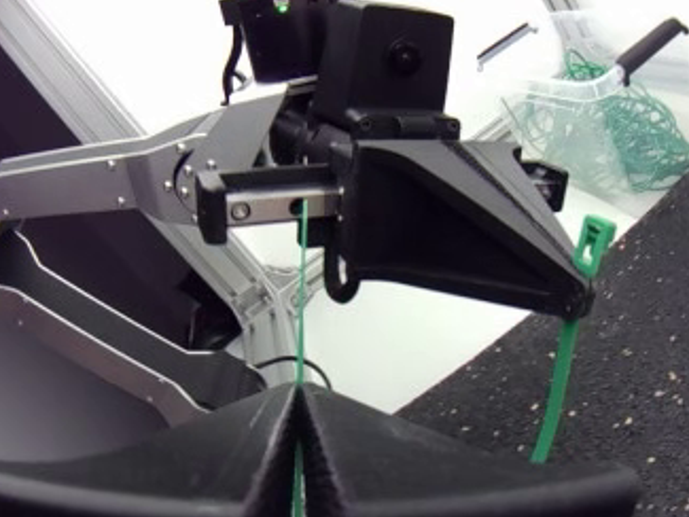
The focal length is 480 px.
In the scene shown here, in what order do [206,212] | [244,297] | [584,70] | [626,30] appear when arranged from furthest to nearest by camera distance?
1. [244,297]
2. [584,70]
3. [626,30]
4. [206,212]

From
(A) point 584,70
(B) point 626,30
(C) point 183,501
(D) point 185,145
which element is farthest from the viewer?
(A) point 584,70

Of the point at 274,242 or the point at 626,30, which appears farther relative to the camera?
the point at 274,242

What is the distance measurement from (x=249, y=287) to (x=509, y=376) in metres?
0.459

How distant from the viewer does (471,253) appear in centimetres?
14.0

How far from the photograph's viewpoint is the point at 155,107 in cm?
66.8

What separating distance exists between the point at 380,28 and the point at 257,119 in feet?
0.266

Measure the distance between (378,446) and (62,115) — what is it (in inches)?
27.69

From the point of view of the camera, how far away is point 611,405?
32.0cm

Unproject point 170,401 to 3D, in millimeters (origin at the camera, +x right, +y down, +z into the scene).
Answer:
(-140, 116, 361)

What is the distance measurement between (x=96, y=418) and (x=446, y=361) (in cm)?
152.9

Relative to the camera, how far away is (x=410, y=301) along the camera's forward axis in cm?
60.7

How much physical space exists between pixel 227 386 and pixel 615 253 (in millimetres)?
390

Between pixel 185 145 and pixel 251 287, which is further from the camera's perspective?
pixel 251 287

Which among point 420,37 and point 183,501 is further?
point 420,37

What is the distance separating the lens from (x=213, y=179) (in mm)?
155

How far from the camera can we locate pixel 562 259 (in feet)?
0.381

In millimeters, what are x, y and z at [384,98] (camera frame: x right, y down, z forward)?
(17, -64, 184)

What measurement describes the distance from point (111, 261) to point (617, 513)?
177.1 cm

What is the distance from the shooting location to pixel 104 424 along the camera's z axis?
5.088 ft

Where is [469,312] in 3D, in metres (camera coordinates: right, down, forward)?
(0.140, 0.060, 0.525)

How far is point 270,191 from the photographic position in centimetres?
16.0

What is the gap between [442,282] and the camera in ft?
0.487
